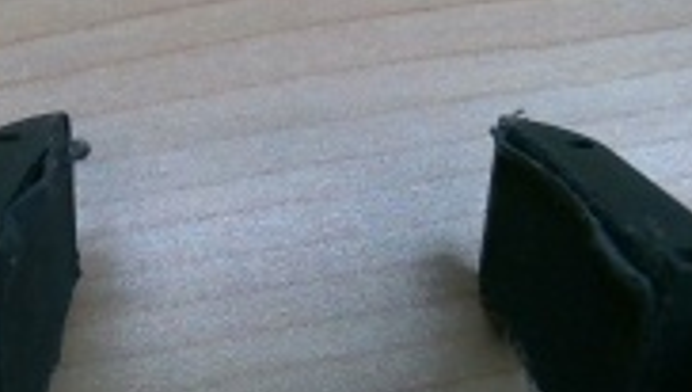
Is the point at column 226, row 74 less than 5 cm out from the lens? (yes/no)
No.
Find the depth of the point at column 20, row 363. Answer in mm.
73 mm.
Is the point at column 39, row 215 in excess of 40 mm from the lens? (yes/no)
Yes.
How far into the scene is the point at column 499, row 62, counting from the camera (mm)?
132 mm.
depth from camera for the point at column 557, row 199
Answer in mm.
85 mm.
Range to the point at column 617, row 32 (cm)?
13.8 cm.
